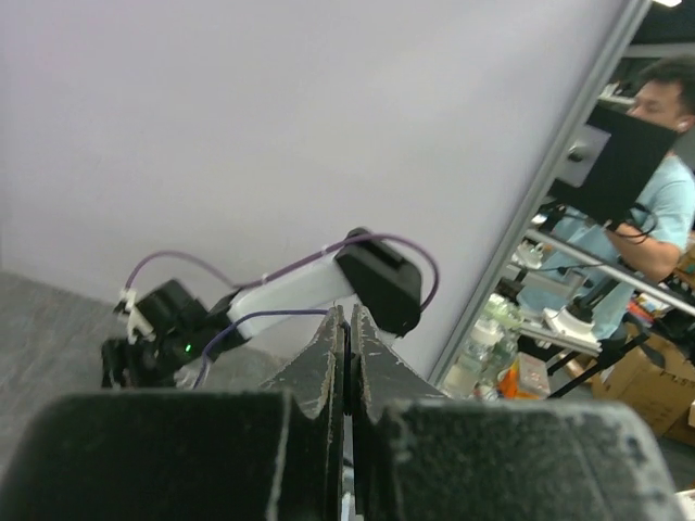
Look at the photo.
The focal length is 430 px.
What distance is the spot at pixel <357, 110> from the camera at, in m? Answer in a sentence.
The depth of the spot at pixel <357, 110> is 0.745 m.
distance camera the spot at pixel <588, 292>
(in m) Answer in a sentence.
The range from the camera to the spot at pixel <588, 292> is 1.347 m.
Work out how far the spot at pixel <353, 40> is from the camera's viewpoint. (in m) Answer in a sentence.
The z-distance from the camera to the spot at pixel <353, 40> is 0.697 m.
Which one is less deep in the scene, the spot at pixel <51, 316> or the spot at pixel <579, 319>? Answer in a sentence.
Between the spot at pixel <51, 316> and the spot at pixel <579, 319>, the lens is nearest to the spot at pixel <51, 316>.
Which has the larger distance to the camera, the spot at pixel <489, 473> or the spot at pixel <648, 151>? Answer in a sentence.
Of the spot at pixel <489, 473> and the spot at pixel <648, 151>, the one sitting further away is the spot at pixel <648, 151>.
Work out how far the spot at pixel <579, 319> is from the spot at pixel <648, 151>. (in m) Answer in a sentence.
From the spot at pixel <579, 319> to the spot at pixel <648, 151> it is 0.738 m.
